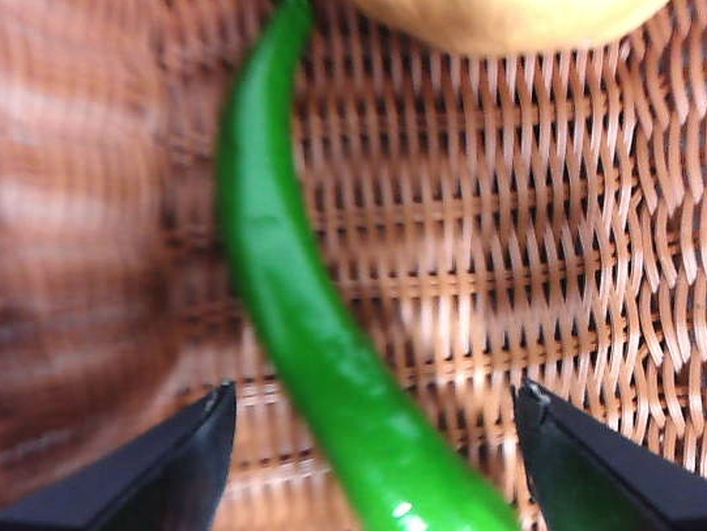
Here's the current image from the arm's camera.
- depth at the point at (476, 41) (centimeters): 13.7
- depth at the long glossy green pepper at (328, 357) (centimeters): 13.4
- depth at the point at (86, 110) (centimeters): 13.2
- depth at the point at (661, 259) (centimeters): 16.4
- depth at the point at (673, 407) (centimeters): 16.1
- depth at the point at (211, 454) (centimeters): 11.2
